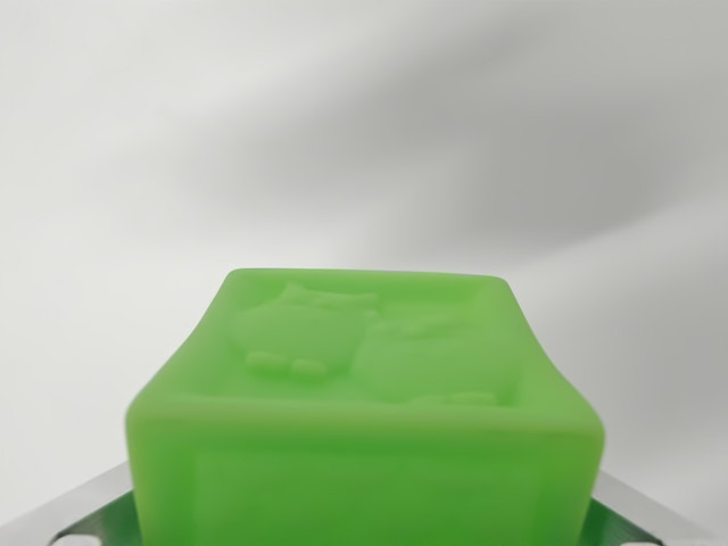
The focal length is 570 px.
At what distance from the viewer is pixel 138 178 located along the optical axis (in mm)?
224

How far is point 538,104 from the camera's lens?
215 mm

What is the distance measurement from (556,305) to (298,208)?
4.44 inches

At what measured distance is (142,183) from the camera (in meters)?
0.225

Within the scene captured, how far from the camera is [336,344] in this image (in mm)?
85

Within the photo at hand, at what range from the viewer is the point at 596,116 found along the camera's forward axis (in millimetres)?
217

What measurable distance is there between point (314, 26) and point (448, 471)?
17.9cm

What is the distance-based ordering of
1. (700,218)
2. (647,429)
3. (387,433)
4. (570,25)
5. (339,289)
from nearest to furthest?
(387,433)
(339,289)
(570,25)
(700,218)
(647,429)

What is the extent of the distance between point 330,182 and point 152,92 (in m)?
0.073

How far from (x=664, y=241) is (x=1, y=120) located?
0.260 metres

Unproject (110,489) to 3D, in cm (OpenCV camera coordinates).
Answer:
(-4.0, 3.3, 9.0)

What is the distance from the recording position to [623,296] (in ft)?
0.779

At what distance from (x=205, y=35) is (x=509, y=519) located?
194 mm

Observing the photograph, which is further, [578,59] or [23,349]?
[23,349]

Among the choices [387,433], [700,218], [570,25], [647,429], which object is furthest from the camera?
[647,429]

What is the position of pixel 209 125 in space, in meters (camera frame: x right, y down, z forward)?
(-0.061, -0.056, 0.218)

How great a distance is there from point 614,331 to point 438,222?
8.8cm

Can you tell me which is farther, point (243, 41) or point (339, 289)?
point (243, 41)

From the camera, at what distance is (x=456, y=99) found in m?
0.215

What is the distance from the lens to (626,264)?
233mm

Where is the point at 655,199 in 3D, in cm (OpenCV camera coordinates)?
(11.0, -2.9, 22.6)

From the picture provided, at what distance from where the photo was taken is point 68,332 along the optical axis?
243mm

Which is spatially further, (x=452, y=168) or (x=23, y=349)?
(x=23, y=349)
